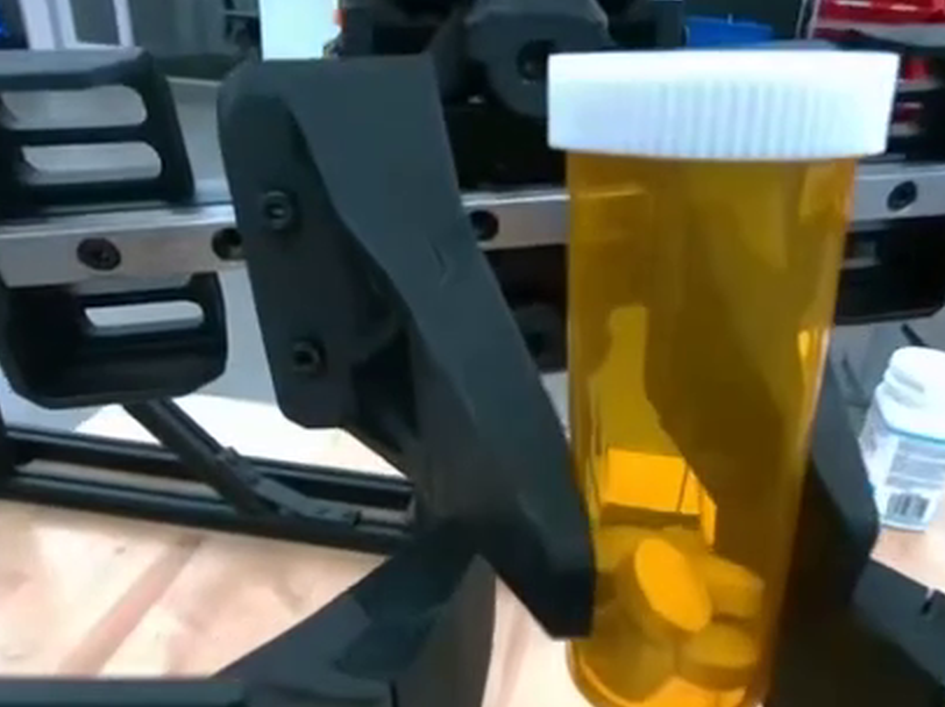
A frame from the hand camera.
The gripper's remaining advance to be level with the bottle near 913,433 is 23.3 cm.
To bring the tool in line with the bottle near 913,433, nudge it right.
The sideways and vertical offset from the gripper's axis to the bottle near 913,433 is 16.9 cm right and 8.7 cm down.
